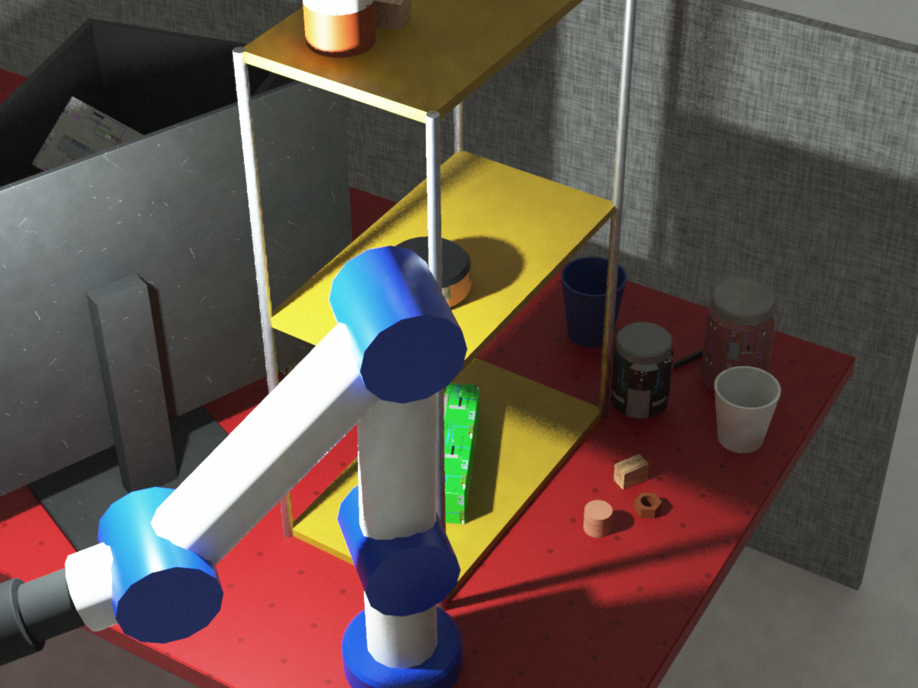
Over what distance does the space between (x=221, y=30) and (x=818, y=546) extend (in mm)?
1254

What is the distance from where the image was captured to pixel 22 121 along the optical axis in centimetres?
206.8

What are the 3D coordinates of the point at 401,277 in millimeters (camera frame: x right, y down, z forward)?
(-47, -54, 1330)

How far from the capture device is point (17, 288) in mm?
1585

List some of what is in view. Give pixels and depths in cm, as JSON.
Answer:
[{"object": "cube", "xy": [392, 14], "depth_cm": 140.6}, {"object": "nut", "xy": [649, 501], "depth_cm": 179.3}]

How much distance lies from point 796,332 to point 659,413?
1.770ft

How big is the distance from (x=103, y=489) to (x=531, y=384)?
0.507 metres

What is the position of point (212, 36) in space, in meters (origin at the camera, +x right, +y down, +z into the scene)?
(-0.398, -0.497, 2.646)

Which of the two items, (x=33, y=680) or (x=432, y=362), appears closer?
(x=432, y=362)

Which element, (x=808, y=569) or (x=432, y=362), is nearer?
(x=432, y=362)

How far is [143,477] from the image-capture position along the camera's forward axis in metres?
1.785

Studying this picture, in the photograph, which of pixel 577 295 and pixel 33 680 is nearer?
pixel 577 295

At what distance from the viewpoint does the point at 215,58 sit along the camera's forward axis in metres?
2.161

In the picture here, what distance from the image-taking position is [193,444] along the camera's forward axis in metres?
1.860

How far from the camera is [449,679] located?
158.7 centimetres

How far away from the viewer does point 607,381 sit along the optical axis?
1.869 m

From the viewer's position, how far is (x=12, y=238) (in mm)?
1551

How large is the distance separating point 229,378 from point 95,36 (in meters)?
0.633
